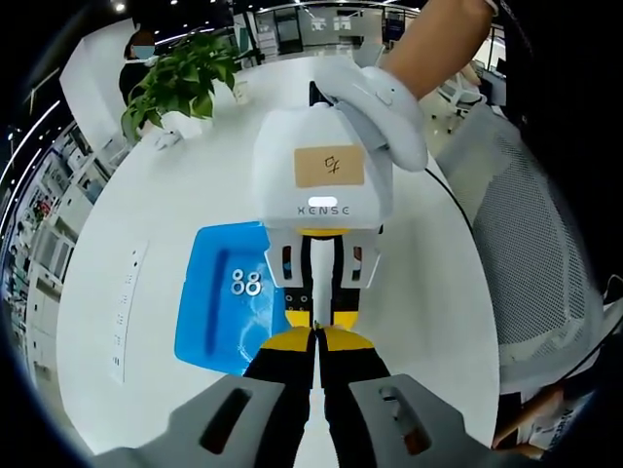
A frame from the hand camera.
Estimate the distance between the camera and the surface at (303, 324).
About 163mm
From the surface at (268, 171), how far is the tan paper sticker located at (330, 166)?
About 25mm
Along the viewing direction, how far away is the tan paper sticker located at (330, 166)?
About 74mm
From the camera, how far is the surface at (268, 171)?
About 78mm
